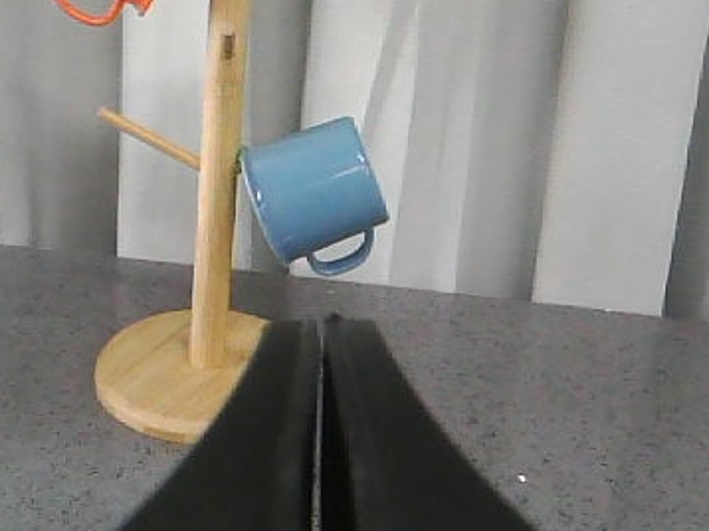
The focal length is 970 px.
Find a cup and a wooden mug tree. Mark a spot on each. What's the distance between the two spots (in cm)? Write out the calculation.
Cup: pixel (311, 183), depth ≈ 52.9 cm
Wooden mug tree: pixel (167, 375), depth ≈ 57.6 cm
Difference across the image ≈ 14.3 cm
Depth difference = 57.6 − 52.9 = 4.7 cm
Distance = √(difference across the image² + depth difference²) = √(14.3² + 4.7²) = 15.1 cm
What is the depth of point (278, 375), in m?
0.103
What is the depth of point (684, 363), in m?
0.661
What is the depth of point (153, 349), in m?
0.602
